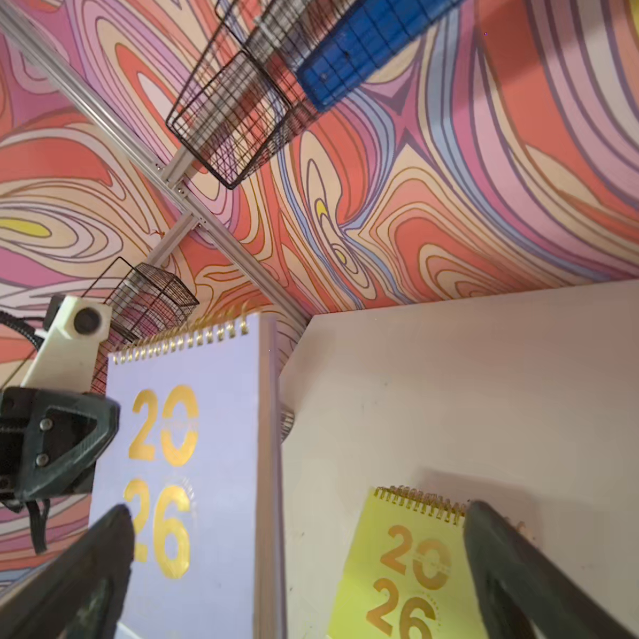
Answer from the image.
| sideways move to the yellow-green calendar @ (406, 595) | 4in right |
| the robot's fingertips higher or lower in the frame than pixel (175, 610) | higher |
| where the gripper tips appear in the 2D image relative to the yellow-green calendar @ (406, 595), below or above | above |
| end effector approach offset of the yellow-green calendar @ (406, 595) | 5in |
